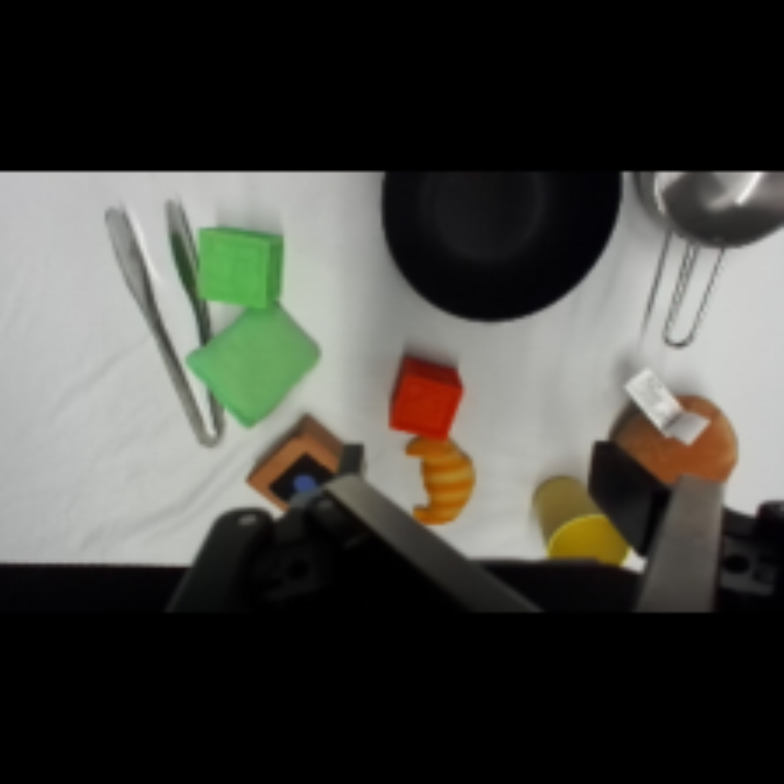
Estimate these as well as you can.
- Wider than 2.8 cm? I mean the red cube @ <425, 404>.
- yes
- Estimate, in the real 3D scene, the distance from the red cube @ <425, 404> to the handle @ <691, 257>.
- ~27.7 cm
